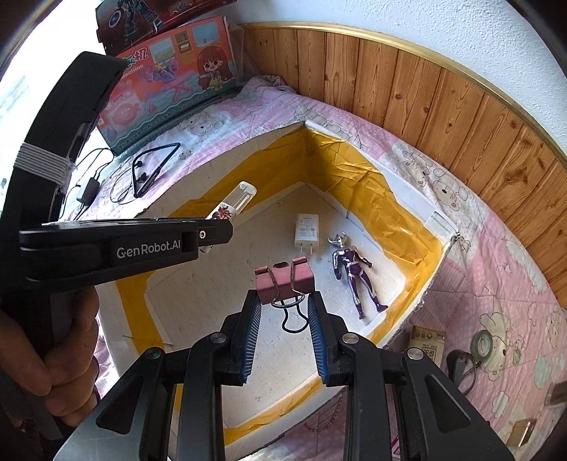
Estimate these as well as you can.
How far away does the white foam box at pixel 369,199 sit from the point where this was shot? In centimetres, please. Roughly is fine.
Around 24 centimetres.

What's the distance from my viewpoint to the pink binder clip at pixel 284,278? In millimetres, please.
Around 119 millimetres.

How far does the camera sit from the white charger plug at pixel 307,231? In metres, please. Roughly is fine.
Around 0.28 metres.

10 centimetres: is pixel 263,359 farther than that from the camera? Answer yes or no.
Yes.

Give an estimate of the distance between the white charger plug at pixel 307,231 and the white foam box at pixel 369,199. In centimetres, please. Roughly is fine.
Around 9 centimetres.

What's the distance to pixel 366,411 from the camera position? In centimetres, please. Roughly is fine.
Around 4 centimetres.

